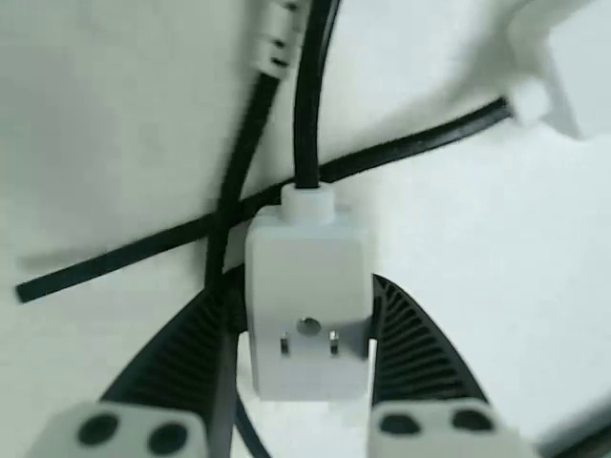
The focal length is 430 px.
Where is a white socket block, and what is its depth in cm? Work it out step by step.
Pixel: (305, 286)
Edges: (245, 292), (372, 292)
Size in the image = 372 - 245 = 127 px
Actual size: about 3.0 cm
Depth = focal length * actual size / size in the image = 430 * 3.0 / 127 = 10.2 cm
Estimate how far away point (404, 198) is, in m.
0.119
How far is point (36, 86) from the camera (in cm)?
9.9
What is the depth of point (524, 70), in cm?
10.1
